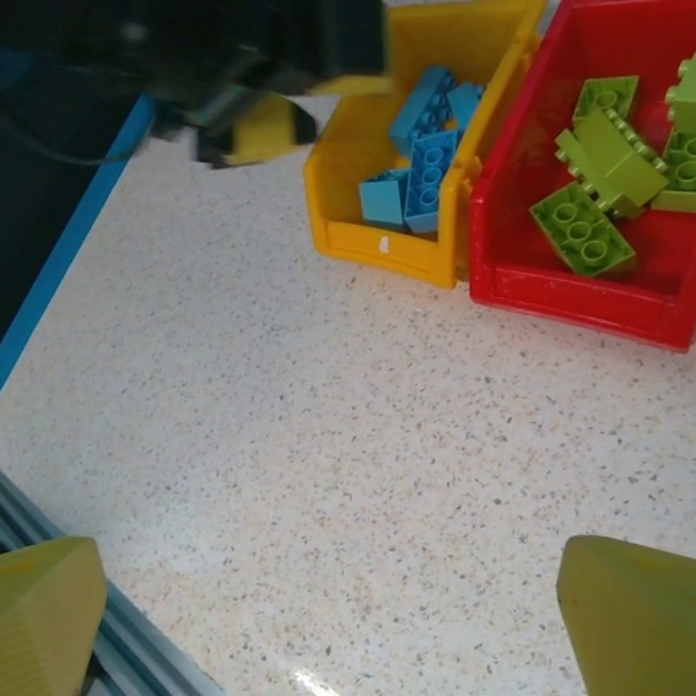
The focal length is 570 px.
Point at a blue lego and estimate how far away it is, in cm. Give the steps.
Position in the image: (424, 115)
Opposite edges: (401, 152), (449, 75)
Size in the image = sqrt((449 - 401)^2 + (152 - 75)^2) = 91 px
Real size ≈ 6.5 cm
Distance from the camera = focal length * real size / size in the image = 570 * 6.5 / 91 = 40.7 cm
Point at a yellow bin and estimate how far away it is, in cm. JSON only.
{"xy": [485, 39], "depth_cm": 38.2}
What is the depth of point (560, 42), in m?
0.324
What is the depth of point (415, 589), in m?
0.330
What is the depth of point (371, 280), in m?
0.428
